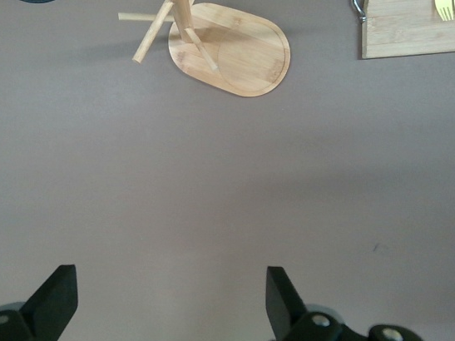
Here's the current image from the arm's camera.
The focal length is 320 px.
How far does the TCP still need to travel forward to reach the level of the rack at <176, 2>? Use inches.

8.0 inches

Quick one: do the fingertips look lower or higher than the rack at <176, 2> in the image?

lower

